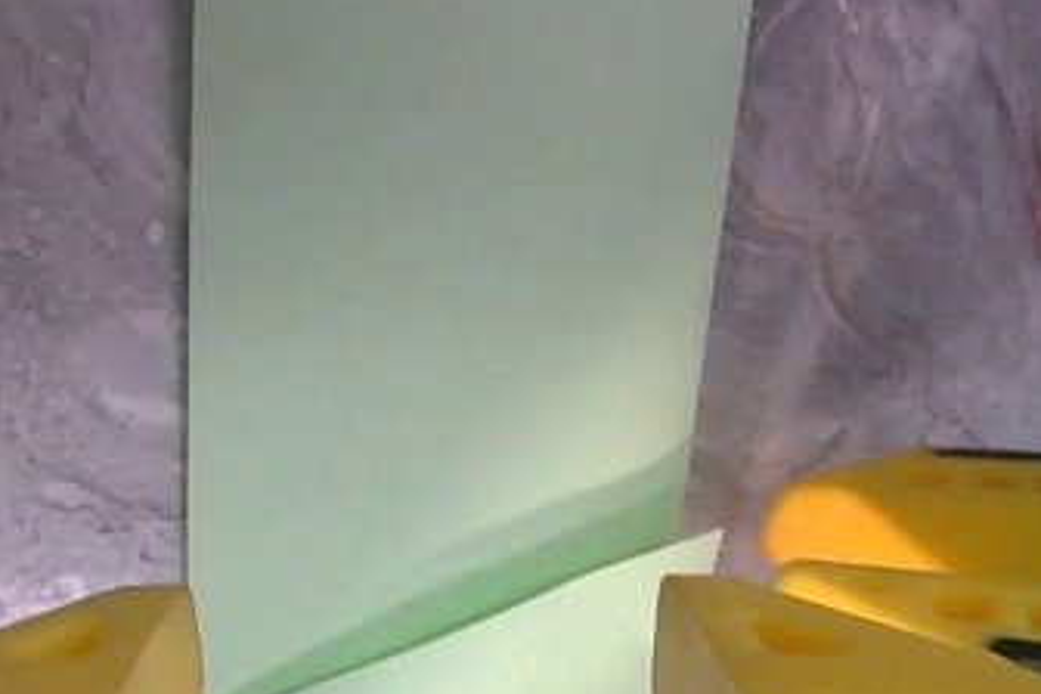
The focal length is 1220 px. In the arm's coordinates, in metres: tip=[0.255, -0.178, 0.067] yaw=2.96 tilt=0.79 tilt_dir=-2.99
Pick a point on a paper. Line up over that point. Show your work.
Paper: pixel (466, 106)
Spot straight below the gripper: (65, 433)
Error right in the image ≈ 0.060 m
Error up in the image ≈ 0.030 m
Image right, in the arm's axes = (cos(yaw), sin(yaw)) = (cos(2.96), sin(2.96)) = (-0.984, 0.181)
Image up, in the arm's axes = (-sin(yaw), cos(yaw)) = (-0.181, -0.984)
Move = error right · image right + error up · image up = 0.060 · (-0.984, 0.181) + 0.030 · (-0.181, -0.984) = (-0.064, -0.019) m
New position = tip + move = (0.255, -0.178) + (-0.064, -0.019) = (0.191, -0.197) m
Distance to move = √((-0.064)² + (-0.019)²) = 0.067 m
Already lined up (within 0.02 m)? 0.067 ≥ 0.02, so no
